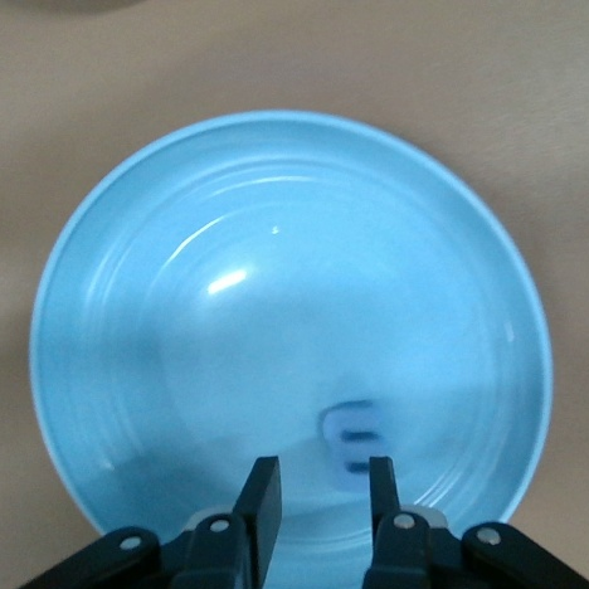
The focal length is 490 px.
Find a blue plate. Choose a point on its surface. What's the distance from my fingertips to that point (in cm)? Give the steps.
Where the fingertips would meet: at (323, 481), depth ≈ 16.4 cm
Blue plate: at (139, 252), depth ≈ 19.2 cm
Forward = object depth − fingertip depth = 19.2 − 16.4 = 2.8 cm
Right of the fingertips ≈ -7.5 cm
Down from the fingertips ≈ -8.0 cm
Total distance = √(forward² + right² + down²) = √(2.8² + (-7.5)² + (-8.0)²) = 11.3 cm
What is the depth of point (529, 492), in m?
0.208
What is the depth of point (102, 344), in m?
0.200
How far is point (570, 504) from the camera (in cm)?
20.8
